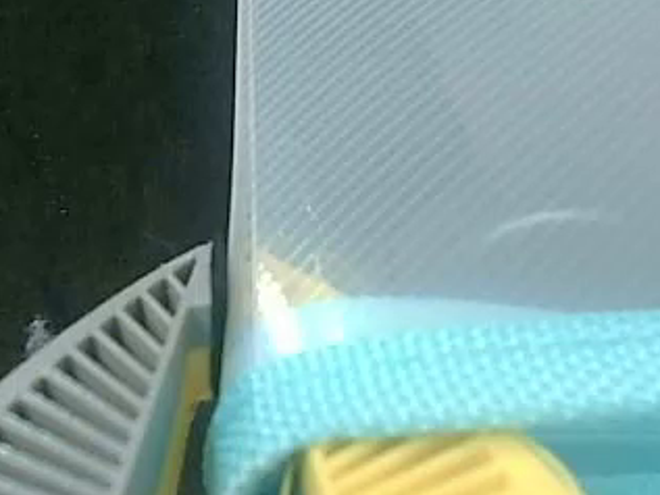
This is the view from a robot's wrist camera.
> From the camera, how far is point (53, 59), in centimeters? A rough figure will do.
Point (53, 59) sits about 24 cm away.
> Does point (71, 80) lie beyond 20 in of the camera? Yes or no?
no
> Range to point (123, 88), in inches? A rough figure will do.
I'd estimate 10 in.
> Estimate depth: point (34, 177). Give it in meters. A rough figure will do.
Somewhere near 0.24 m.
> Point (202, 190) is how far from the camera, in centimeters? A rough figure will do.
Roughly 24 cm from the viewpoint.
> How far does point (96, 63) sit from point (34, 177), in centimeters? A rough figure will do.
roughly 3 cm
